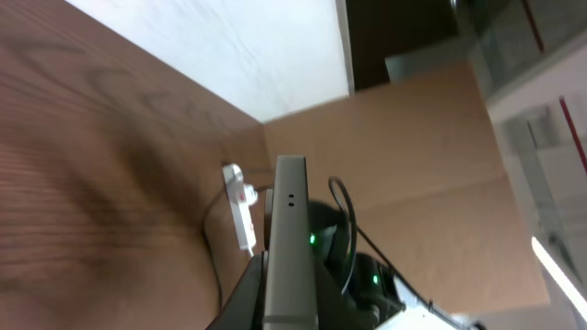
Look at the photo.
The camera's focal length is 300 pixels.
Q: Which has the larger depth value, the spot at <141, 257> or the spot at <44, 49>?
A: the spot at <141, 257>
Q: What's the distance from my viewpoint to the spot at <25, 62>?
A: 13.1 in
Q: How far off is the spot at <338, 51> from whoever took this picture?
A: 29.4 in
